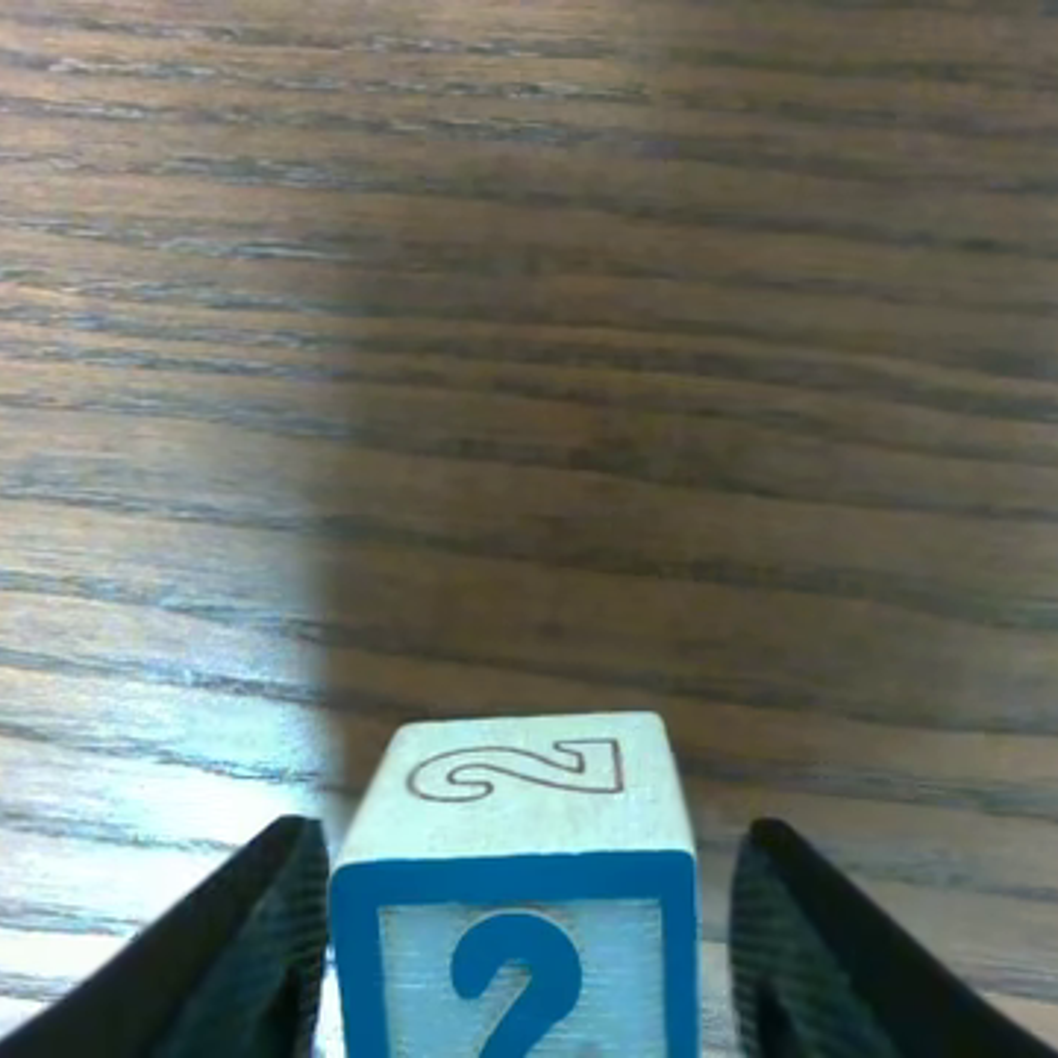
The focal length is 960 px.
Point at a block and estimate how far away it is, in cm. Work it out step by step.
Position in the image: (518, 856)
Opposite edges: (330, 886), (697, 886)
Span in the image = 697 - 330 = 367 px
Actual span ≈ 2.9 cm
Depth = focal length * actual span / span in the image = 960 * 2.9 / 367 = 7.6 cm
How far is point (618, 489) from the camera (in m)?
0.101
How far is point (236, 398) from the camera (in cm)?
10.1
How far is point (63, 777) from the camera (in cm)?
11.0
